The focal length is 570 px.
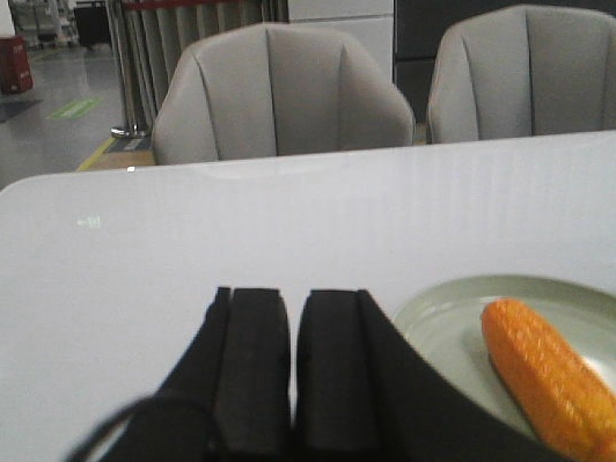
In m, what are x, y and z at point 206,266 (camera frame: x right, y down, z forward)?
(-0.101, 0.036, 0.566)

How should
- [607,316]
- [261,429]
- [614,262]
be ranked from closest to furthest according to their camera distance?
[261,429] → [607,316] → [614,262]

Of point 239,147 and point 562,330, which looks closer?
point 562,330

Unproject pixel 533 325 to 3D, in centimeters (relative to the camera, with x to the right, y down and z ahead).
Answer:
(14.1, 5.9, 36.6)

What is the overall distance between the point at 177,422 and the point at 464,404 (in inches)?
1.46

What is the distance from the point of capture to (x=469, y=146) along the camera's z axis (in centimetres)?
86.8

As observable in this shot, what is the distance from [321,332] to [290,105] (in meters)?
1.07

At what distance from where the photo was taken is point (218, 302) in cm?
10.5

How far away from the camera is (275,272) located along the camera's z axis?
0.55 metres

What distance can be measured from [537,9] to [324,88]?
48.0 cm

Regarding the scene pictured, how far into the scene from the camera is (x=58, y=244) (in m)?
0.62

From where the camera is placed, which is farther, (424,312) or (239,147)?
(239,147)

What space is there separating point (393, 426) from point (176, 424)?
0.03 metres

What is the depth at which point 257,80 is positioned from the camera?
3.678 ft

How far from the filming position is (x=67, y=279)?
0.56 m

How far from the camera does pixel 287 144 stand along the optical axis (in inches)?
45.24

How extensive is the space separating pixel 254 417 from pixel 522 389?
307 mm

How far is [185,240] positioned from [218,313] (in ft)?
1.76

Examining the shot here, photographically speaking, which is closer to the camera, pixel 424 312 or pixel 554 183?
pixel 424 312

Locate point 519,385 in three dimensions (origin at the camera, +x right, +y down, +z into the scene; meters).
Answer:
(0.125, 0.091, 0.349)

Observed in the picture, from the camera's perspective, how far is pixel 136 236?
25.10 inches

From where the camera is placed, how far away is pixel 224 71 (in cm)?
109.0

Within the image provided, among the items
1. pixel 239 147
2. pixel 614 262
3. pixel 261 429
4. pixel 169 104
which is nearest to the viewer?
pixel 261 429
